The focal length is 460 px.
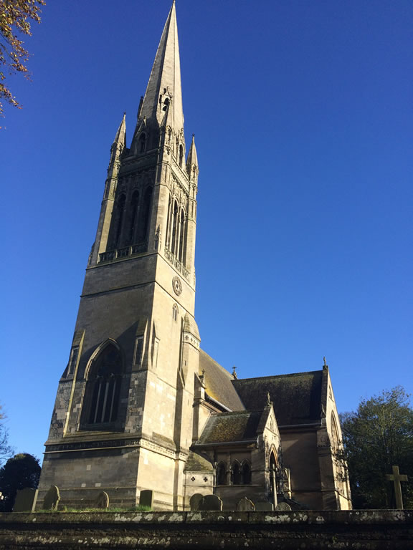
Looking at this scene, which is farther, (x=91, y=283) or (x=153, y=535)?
(x=91, y=283)

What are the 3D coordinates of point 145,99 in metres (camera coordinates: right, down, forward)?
(-5.36, -15.51, 41.03)

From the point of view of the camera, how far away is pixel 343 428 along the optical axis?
1502 inches

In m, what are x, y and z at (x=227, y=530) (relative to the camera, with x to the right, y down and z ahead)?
(0.48, 5.81, 10.55)

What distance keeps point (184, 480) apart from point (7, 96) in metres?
23.0

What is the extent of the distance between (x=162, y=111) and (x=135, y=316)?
19734 millimetres

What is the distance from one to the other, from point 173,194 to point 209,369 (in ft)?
48.8

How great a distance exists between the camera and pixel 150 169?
116ft

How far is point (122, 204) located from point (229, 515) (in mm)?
27487

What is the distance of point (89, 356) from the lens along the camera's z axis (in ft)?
93.6

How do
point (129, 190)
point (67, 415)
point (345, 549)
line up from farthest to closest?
point (129, 190) → point (67, 415) → point (345, 549)

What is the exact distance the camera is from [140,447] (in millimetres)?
23938

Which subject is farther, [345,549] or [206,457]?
[206,457]

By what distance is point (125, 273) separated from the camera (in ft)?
100

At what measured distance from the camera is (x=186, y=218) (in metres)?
37.3

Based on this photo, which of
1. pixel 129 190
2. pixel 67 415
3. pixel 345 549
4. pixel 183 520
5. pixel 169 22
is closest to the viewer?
pixel 345 549

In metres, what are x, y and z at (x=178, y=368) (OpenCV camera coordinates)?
(-1.81, 6.15, 30.48)

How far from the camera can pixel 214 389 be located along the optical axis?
3597 cm

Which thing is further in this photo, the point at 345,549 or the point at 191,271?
the point at 191,271

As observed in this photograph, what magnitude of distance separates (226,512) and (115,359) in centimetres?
1828

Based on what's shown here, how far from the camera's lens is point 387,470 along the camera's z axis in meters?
32.3

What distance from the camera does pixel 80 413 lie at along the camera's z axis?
27.0m

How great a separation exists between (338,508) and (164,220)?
22947 mm
